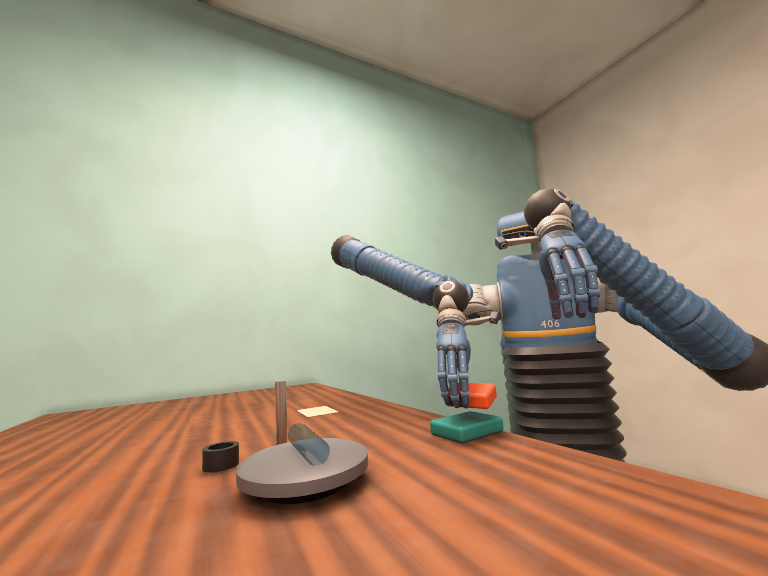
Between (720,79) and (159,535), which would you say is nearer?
(159,535)

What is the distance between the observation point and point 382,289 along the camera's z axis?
206.3 centimetres

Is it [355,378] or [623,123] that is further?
[623,123]

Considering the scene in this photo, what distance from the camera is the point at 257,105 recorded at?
1884 millimetres

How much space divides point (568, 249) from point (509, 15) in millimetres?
2199

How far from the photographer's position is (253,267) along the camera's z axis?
1.731 metres

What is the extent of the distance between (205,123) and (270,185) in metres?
0.423

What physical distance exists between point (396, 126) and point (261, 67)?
0.884 metres

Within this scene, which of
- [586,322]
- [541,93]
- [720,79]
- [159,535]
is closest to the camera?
[159,535]

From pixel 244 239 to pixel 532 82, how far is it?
7.904ft

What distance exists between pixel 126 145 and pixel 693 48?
10.414 feet

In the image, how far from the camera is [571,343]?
1.139 m

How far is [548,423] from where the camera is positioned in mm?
1036

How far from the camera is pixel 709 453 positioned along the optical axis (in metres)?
1.957

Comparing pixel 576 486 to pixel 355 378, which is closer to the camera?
pixel 576 486

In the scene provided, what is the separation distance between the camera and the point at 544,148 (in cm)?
293.5

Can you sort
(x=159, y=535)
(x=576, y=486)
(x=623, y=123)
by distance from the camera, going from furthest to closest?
(x=623, y=123)
(x=576, y=486)
(x=159, y=535)

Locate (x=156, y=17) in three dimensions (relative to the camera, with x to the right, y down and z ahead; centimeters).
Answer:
(-114.1, -135.6, 171.1)

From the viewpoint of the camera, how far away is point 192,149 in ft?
5.538

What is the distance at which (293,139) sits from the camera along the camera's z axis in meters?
1.951

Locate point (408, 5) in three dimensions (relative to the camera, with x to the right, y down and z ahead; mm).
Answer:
(138, -1595, 1926)

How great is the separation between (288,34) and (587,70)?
2114mm

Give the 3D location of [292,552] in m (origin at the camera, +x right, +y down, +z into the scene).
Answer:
(-0.087, 0.250, 0.323)
